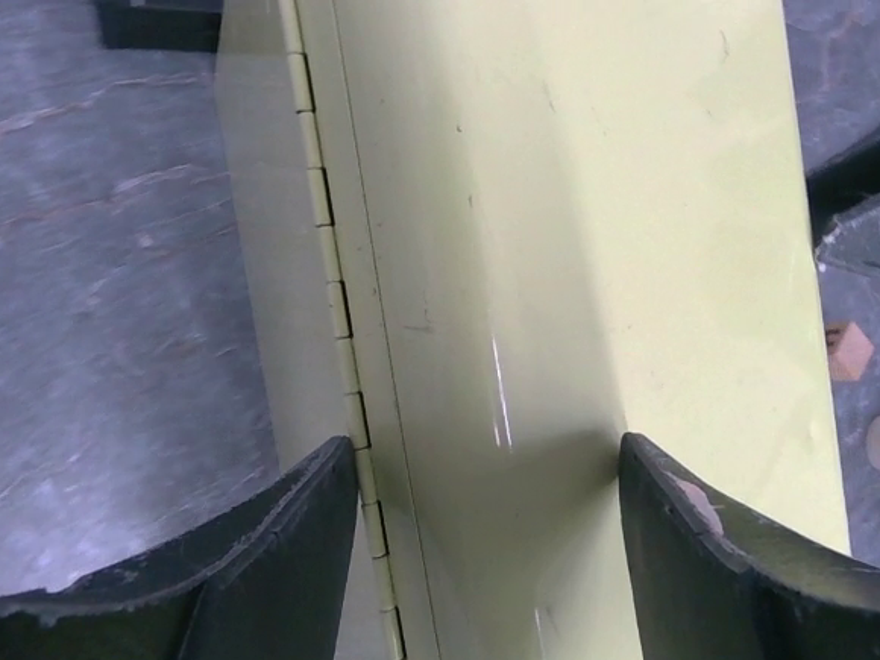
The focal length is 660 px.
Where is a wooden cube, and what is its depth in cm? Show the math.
Location: (848, 348)
Edge pixels: (847, 321), (853, 380)
Apparent span = √((853 - 847)² + (380 - 321)²) = 59 px
Real span ≈ 4.0 cm
Depth = focal length · real span / apparent span = 660 · 4.0 / 59 = 44.7 cm
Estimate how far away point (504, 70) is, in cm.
13.9
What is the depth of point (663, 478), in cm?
11.2
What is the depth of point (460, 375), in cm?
13.6
